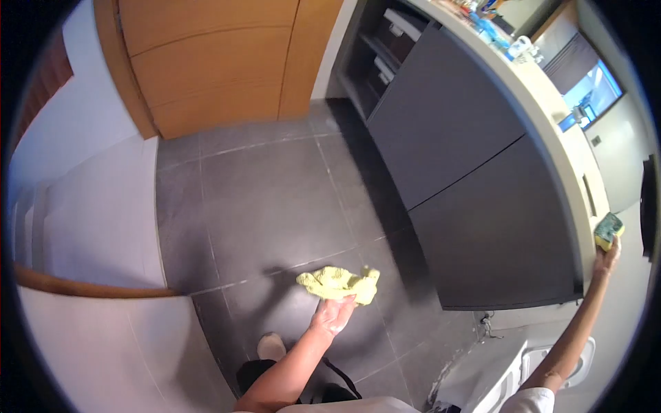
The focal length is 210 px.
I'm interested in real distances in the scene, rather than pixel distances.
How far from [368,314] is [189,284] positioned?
0.792 meters

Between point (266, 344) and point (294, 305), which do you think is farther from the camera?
point (294, 305)

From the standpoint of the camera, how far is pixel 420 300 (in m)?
0.930

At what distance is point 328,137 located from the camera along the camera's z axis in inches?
43.52

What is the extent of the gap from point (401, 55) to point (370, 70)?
29.3cm

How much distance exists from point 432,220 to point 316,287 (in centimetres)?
46.9

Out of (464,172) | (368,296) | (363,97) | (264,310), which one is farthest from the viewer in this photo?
(363,97)

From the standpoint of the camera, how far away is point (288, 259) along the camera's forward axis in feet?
2.787

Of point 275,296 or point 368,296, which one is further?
point 275,296

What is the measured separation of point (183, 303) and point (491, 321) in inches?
65.56

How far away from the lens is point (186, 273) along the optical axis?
0.680 meters

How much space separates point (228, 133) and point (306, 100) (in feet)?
1.432

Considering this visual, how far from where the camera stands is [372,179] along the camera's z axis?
100.1cm

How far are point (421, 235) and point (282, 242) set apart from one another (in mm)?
560

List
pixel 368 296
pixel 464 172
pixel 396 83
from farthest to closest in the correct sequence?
pixel 396 83 > pixel 464 172 > pixel 368 296

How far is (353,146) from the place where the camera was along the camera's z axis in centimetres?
108.1

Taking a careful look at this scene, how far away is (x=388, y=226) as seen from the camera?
3.227ft

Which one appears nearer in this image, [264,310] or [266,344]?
[266,344]

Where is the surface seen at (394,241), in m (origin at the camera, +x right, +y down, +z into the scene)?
(0.289, 0.155, 0.968)

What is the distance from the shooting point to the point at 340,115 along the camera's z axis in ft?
3.772

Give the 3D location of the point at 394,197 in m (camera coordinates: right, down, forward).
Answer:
(0.275, -0.050, 0.928)

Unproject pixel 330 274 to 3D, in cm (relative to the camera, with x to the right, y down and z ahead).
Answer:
(-0.6, 13.2, 40.8)

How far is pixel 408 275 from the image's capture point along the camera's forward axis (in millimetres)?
941
